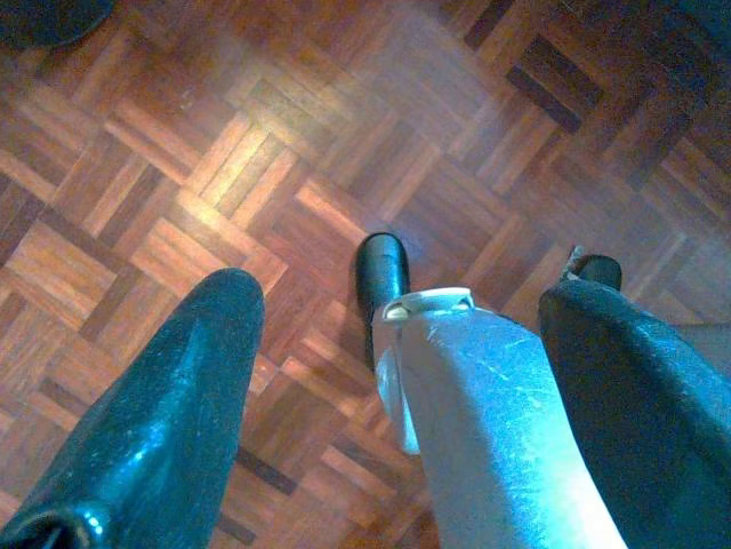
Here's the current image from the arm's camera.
What's the distance from my viewpoint to the spot at (114, 262) in mm? Digits only. 627
Would the spot at (154, 219) be more than 300 mm from the camera in this shot? yes
What depth does the camera see the spot at (695, 50) at in mm? Digits only. 636
Are the camera and the spot at (535, 40) separated by more than 400 mm? yes
